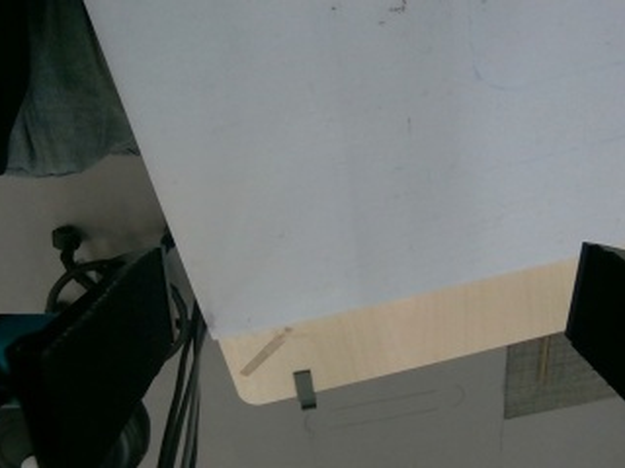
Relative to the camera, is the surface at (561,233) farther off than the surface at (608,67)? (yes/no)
yes
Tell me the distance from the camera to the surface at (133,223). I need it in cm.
approx. 113.1cm
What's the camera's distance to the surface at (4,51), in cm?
approx. 39.4cm
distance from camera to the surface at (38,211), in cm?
approx. 109.2cm
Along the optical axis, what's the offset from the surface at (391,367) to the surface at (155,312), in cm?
approx. -42.5cm
